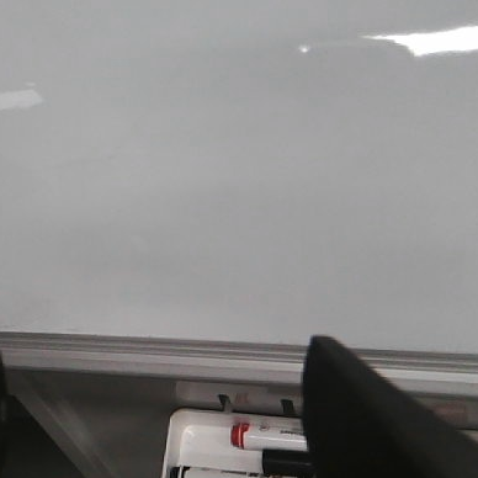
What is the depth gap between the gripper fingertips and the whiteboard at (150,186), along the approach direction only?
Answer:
0.164 metres
